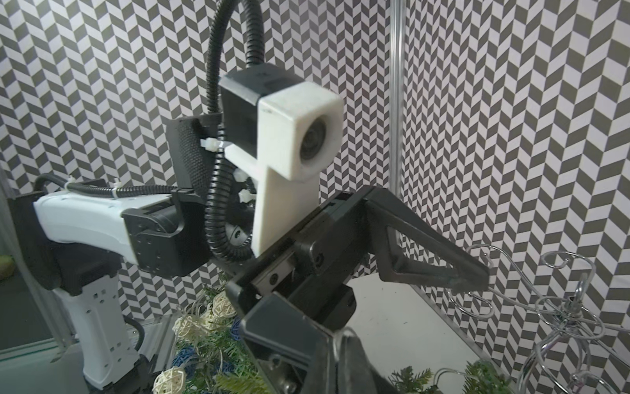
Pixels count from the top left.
Which is farther from the spot the photo was taken from, the spot at pixel <338, 262> or the spot at pixel <346, 82>? Use a full sentence. Seen from the camera, of the spot at pixel <338, 262> and the spot at pixel <346, 82> the further one is the spot at pixel <346, 82>.
Is the spot at pixel <544, 65> set back farther from the camera than the spot at pixel <186, 26>? No
The spot at pixel <36, 94> closer than 900 mm to the lens? Yes
What's the spatial distance between the spot at pixel <84, 152> and the spot at pixel <36, 94>? [mm] Use a full sentence. Measured in 3D, the distance from the spot at pixel <84, 152> to the spot at pixel <36, 94> is 135 mm.
Tell me the distance from the camera to the spot at pixel <40, 92>. [mm] Use a full sentence. The distance between the lens and the spot at pixel <40, 92> is 571 mm.
